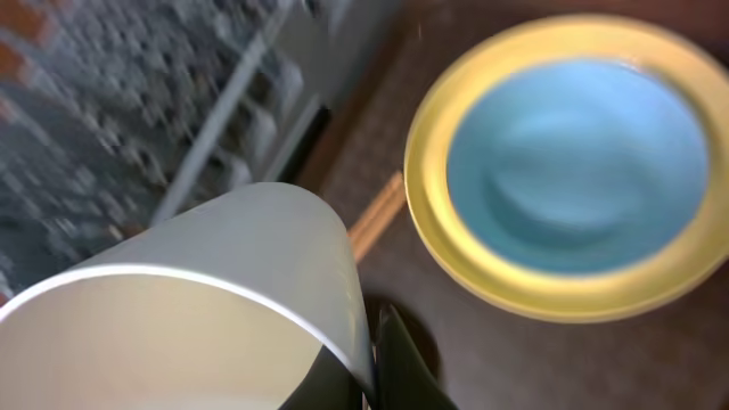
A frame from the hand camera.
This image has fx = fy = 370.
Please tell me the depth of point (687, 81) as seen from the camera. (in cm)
20.3 centimeters
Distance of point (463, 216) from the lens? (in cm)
24.7 centimeters
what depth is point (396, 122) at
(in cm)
29.0 centimeters
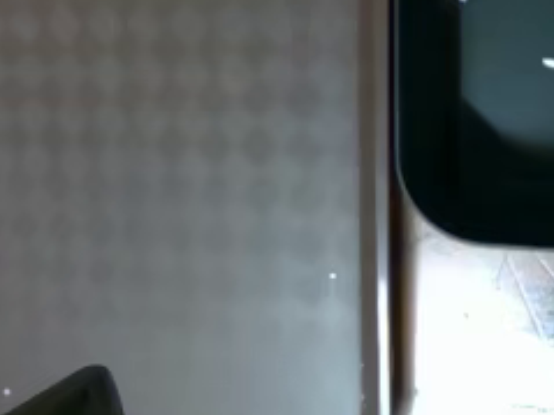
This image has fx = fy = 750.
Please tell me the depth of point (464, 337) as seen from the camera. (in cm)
26.4 centimeters
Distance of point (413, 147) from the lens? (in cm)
23.4 centimeters
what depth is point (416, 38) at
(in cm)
23.1 centimeters
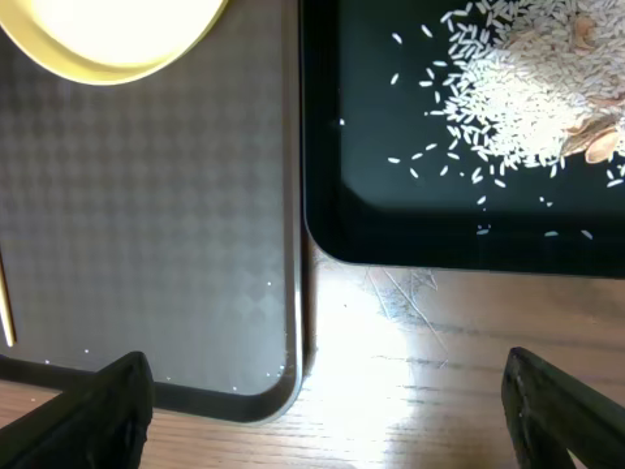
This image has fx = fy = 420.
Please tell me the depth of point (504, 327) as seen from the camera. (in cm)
24.0 centimeters
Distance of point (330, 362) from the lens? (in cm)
27.4 centimeters
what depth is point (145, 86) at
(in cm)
26.7 centimeters
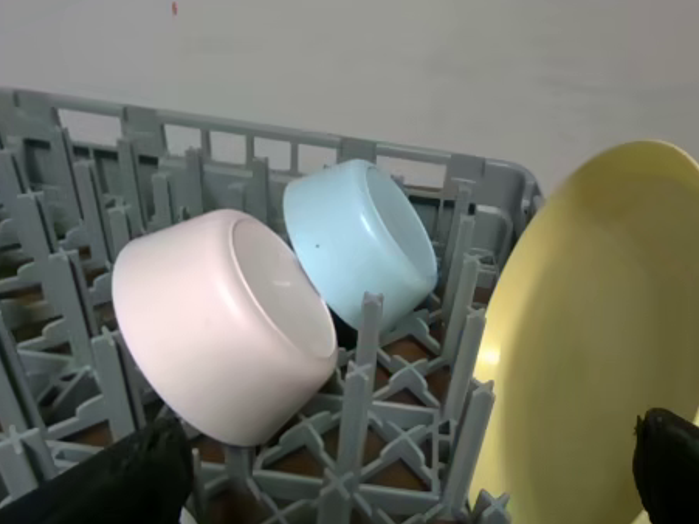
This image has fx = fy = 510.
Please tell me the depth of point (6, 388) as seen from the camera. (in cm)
24.1 centimeters
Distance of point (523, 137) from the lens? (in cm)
57.5 centimeters
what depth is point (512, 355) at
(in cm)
27.5 centimeters
